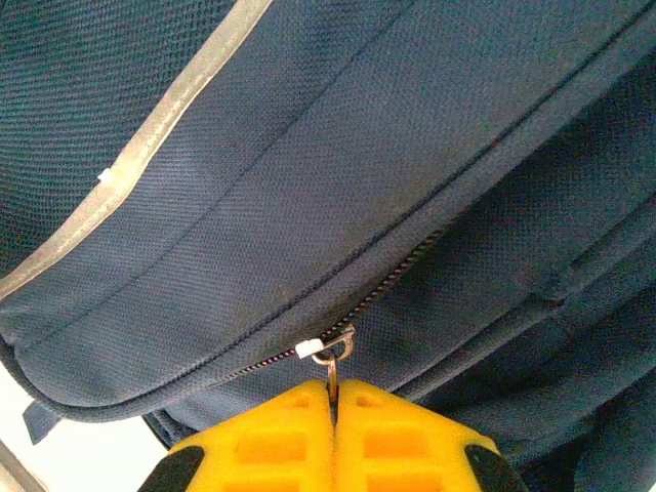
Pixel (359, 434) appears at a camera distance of 68mm.
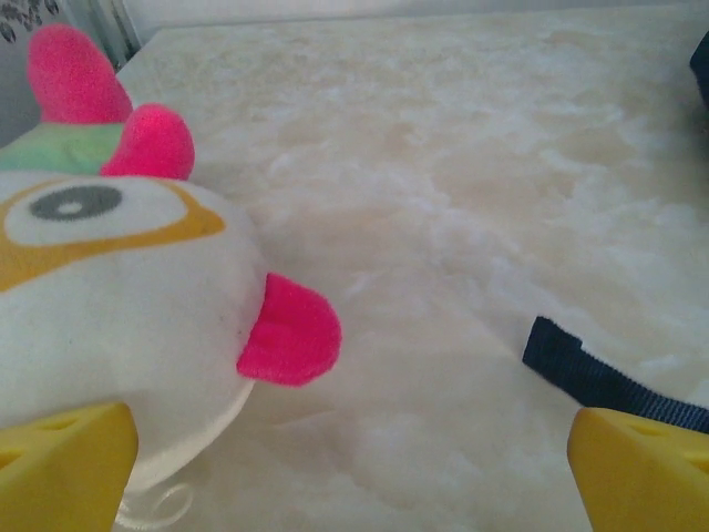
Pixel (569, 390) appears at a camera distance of 151mm.
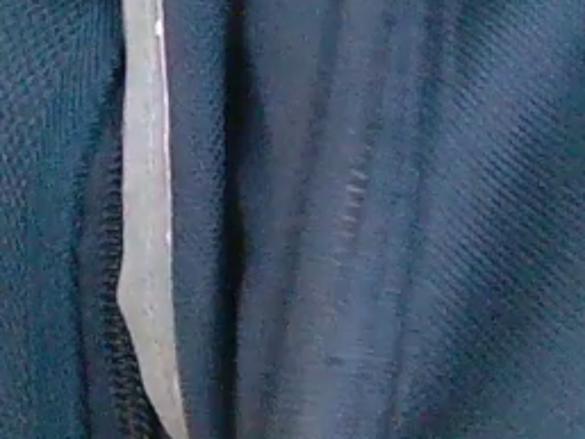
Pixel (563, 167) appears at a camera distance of 118mm.
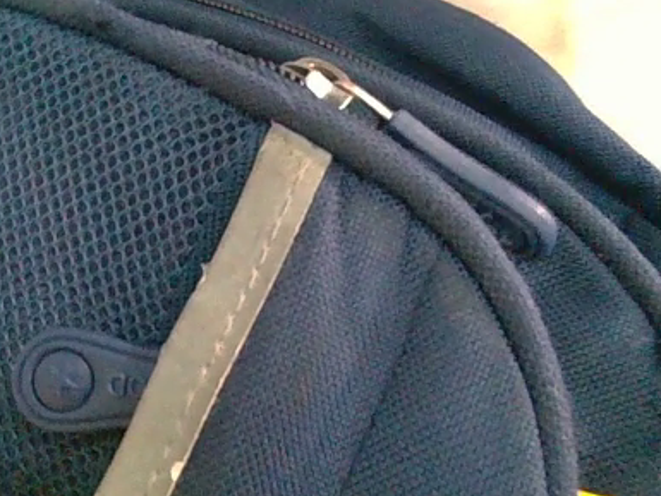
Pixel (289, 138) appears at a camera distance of 91mm.
